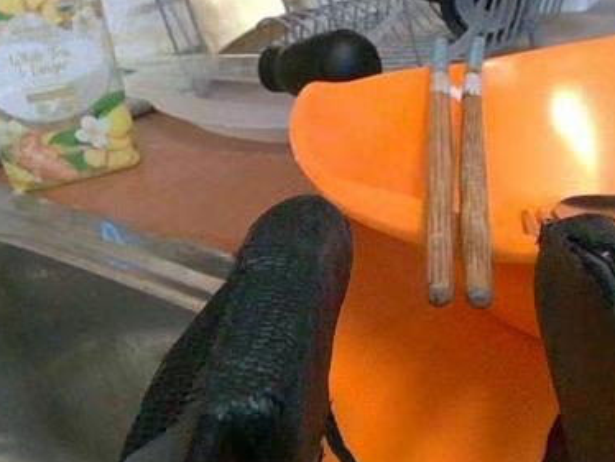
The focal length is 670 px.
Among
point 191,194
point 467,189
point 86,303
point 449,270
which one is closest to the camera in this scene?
point 449,270

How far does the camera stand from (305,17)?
49.7cm

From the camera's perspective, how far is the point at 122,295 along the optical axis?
283 millimetres

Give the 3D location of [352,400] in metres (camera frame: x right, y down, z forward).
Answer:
(0.011, 0.041, 0.165)

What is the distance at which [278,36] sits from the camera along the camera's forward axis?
19.43 inches

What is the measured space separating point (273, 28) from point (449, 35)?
0.433 ft

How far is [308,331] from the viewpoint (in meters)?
0.070

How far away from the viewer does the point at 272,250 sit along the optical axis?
0.081m

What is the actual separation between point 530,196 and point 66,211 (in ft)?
0.753

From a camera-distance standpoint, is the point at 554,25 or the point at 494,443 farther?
the point at 554,25

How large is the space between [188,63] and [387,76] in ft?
0.953

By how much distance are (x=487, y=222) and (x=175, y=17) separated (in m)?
0.473

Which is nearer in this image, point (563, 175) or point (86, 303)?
point (563, 175)

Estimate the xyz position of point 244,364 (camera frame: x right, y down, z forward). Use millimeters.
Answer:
(-6, 12, 64)

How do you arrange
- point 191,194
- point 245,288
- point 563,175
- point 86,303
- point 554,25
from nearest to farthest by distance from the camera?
point 245,288, point 563,175, point 86,303, point 191,194, point 554,25

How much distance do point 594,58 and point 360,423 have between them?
189mm

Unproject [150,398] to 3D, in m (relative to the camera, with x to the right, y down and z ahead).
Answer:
(-0.015, 0.016, 0.068)

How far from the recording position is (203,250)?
297 millimetres

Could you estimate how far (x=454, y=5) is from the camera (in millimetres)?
479

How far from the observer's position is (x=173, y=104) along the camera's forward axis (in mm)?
455

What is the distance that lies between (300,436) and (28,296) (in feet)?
0.965

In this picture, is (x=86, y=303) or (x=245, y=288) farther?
(x=86, y=303)

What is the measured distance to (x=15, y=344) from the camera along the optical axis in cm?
35.2
